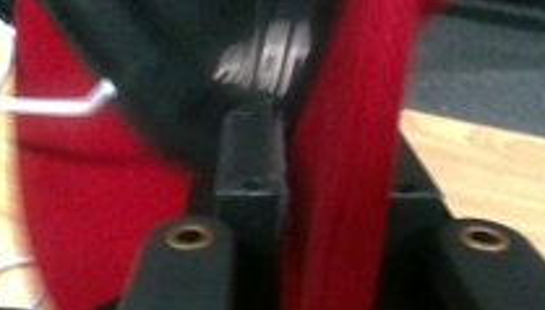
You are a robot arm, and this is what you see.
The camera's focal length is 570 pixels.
### Is the spot at pixel 259,209 in front of the spot at pixel 478,102, as seen from the camera? Yes or no?
yes

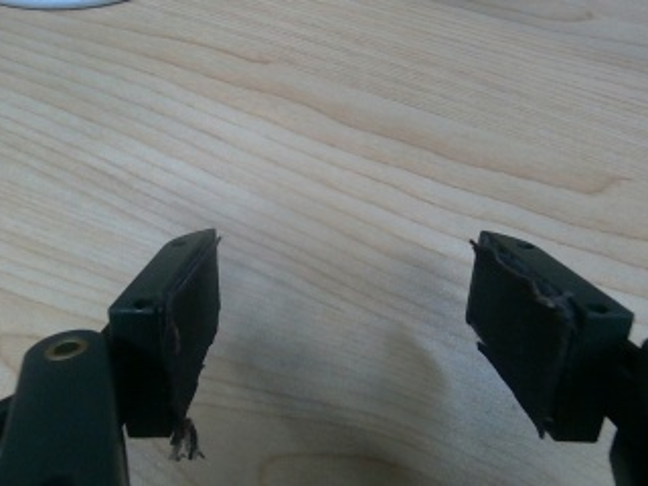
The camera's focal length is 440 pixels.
### Is the spot at pixel 497,100 in front of the spot at pixel 442,438, as seen from the camera? Yes or no?
no

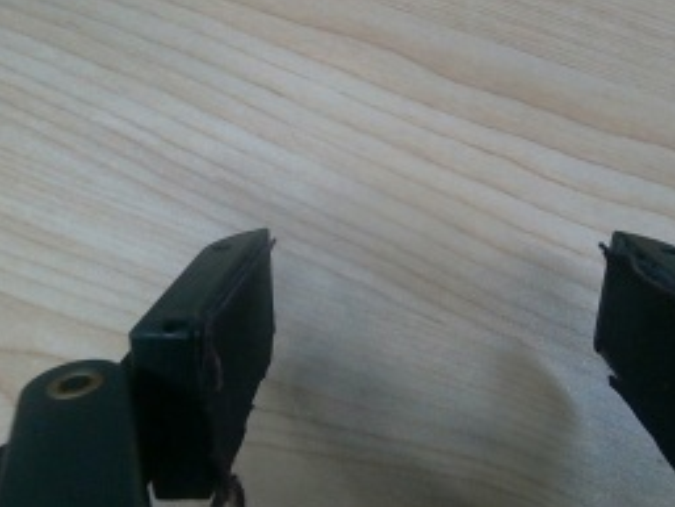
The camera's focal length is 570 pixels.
### Is the spot at pixel 32,232 in front of the spot at pixel 481,77, as seen from the camera? Yes or no?
yes

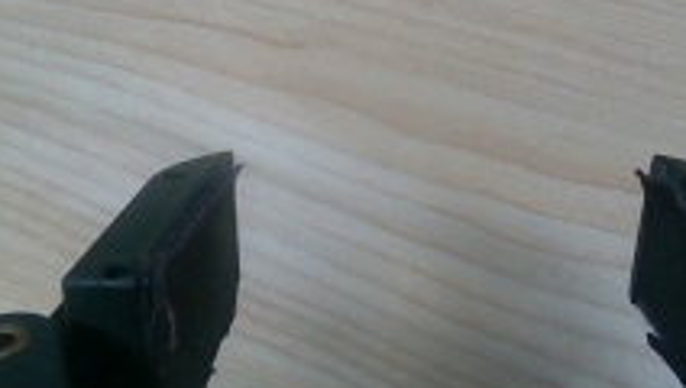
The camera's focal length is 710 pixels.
### Is the spot at pixel 389,370 in front of the spot at pixel 448,37, as seen from the camera? Yes or no?
yes

